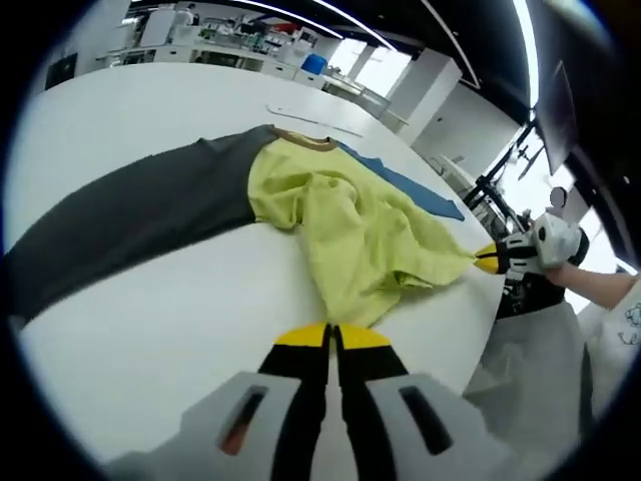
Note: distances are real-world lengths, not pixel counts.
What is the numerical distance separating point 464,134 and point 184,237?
207.49 inches

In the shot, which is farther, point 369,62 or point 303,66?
point 369,62

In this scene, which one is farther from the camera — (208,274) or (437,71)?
(437,71)

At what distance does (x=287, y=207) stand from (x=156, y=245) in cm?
12.5

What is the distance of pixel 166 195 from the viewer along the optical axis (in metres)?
0.146

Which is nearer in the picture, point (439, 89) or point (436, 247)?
point (436, 247)

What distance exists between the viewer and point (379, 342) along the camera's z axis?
0.283 ft

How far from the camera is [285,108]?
448 millimetres

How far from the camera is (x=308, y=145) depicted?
0.332m

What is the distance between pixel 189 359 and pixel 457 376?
250mm

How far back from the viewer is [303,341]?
0.091 meters

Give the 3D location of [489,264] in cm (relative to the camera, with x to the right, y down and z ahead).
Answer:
(26.3, 4.8, 27.2)

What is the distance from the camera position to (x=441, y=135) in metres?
4.086

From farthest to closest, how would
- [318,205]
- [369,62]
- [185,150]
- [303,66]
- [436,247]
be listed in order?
[369,62] > [303,66] > [436,247] > [185,150] > [318,205]

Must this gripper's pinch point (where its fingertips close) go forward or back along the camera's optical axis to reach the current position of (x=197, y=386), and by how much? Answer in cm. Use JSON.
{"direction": "back", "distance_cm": 4.6}

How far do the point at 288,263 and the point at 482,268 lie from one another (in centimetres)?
31.3

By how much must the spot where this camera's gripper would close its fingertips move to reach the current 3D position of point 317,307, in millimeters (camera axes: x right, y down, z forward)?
(-6, 4, 29)

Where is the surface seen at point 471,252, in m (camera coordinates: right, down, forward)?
(0.329, 0.039, 0.409)

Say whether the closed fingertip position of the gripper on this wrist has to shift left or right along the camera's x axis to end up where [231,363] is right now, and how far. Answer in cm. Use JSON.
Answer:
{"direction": "left", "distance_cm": 5.6}

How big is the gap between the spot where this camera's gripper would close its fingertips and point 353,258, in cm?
4.9

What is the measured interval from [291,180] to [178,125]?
0.698ft

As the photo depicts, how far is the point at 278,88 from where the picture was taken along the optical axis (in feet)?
1.961

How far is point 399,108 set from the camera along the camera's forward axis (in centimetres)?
363.5

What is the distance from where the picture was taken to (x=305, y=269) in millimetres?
173

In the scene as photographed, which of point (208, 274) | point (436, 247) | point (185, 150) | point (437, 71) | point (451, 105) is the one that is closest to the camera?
point (208, 274)

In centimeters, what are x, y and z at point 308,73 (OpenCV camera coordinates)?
(-23.9, -185.1, 188.9)

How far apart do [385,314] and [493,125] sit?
5.233 meters
